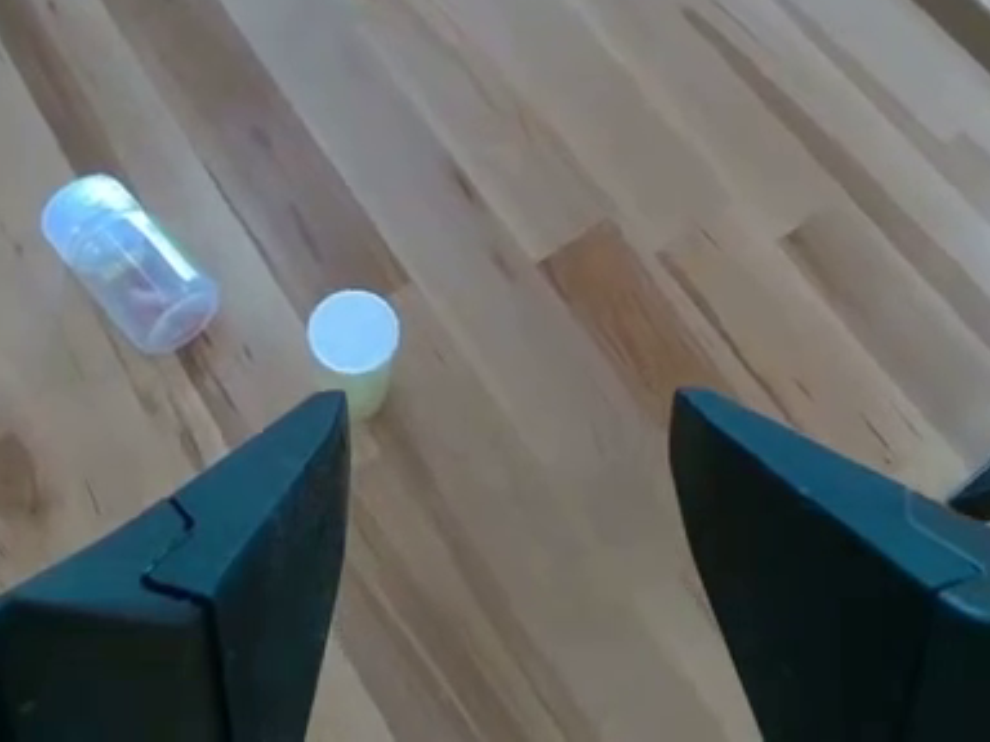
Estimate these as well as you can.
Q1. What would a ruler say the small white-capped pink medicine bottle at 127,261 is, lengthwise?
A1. 7 cm

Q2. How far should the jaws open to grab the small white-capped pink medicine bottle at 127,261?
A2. 3 cm

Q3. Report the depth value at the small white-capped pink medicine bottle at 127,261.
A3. 28 cm

